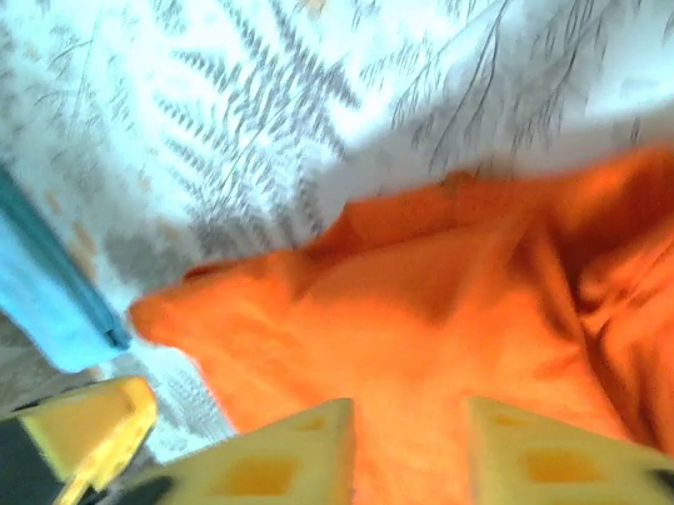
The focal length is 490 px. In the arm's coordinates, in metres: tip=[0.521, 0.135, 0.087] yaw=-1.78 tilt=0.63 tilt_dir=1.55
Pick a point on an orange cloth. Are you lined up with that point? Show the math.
Orange cloth: at (593, 298)
Spot straight below the gripper: (515, 288)
Gap right in the picture ~ 0.018 m
Gap up in the picture ~ 0.001 m
Picture right, in the arm's axes = (cos(yaw), sin(yaw)) = (cos(-1.78), sin(-1.78)) = (-0.208, -0.978)
Picture up, in the arm's axes = (-sin(yaw), cos(yaw)) = (0.978, -0.208)
Move = gap right * picture right + gap up * picture up = 0.018 * (-0.208, -0.978) + 0.001 * (0.978, -0.208) = (-0.003, -0.018) m
Goal = tip + move = (0.521, 0.135) + (-0.003, -0.018) = (0.518, 0.117) m
Distance to move = sqrt((-0.003)**2 + (-0.018)**2) = 0.018 m
Lined up (within 0.02 m)? 0.018 < 0.02, so yes
